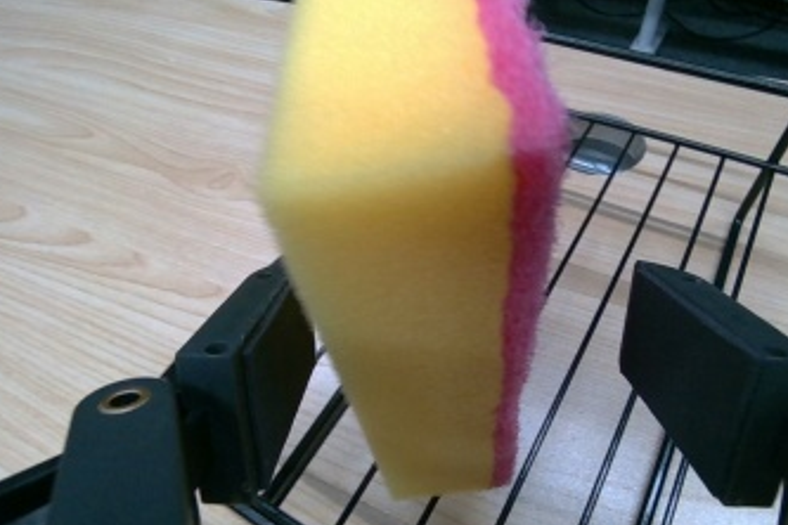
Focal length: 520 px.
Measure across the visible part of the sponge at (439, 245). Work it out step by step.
Real span ≈ 2.8 cm
Edges: (282, 245), (550, 245)
Apparent span = 550 - 282 = 268 px
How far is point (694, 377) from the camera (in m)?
0.08
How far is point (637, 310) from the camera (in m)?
0.10
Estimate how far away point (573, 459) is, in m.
0.17
